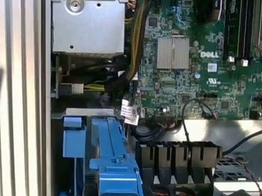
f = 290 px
how much deeper in the frame is pixel 222,137 than pixel 59,29
Use a full sentence.

The range offset of pixel 222,137 beyond pixel 59,29 is 21.0 centimeters.

how much deeper in the frame is pixel 36,5 than pixel 71,127
Use a full sentence.

The range offset of pixel 36,5 beyond pixel 71,127 is 13.5 centimeters.

how much deeper in the frame is pixel 166,67 than pixel 41,36
Use a full sentence.

The range offset of pixel 166,67 beyond pixel 41,36 is 16.8 centimeters.

